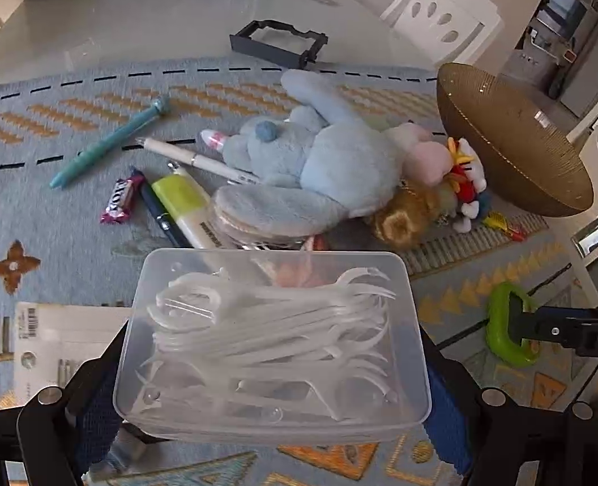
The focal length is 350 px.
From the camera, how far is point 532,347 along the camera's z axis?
247 millimetres

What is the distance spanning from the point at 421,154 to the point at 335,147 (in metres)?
0.097

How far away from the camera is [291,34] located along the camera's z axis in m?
0.476

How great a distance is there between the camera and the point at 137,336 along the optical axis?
0.090 meters

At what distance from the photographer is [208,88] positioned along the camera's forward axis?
33.9 centimetres

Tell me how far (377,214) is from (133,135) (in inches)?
8.62

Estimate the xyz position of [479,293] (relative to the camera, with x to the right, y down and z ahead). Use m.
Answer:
(0.163, 0.046, 0.283)

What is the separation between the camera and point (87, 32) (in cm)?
36.6

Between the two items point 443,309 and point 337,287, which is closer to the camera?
point 337,287

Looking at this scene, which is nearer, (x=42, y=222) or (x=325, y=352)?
(x=325, y=352)

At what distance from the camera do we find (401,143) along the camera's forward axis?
0.949 ft

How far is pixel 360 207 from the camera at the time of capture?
0.739ft

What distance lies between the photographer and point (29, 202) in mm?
212

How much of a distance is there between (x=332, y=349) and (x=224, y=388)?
31mm

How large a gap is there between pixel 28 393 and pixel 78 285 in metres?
0.081

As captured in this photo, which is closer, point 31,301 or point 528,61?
point 31,301

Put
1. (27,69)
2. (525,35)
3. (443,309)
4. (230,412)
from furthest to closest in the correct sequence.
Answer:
1. (525,35)
2. (27,69)
3. (443,309)
4. (230,412)

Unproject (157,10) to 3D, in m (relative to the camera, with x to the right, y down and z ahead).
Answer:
(-0.223, -0.380, 0.441)

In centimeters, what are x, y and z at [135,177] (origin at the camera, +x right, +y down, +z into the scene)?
(-12.2, -4.9, 23.9)

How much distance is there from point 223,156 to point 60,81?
0.238m

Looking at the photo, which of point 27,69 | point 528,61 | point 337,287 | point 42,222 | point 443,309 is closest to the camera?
point 337,287

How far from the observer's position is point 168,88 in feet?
1.063

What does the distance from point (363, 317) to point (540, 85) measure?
16.597 feet
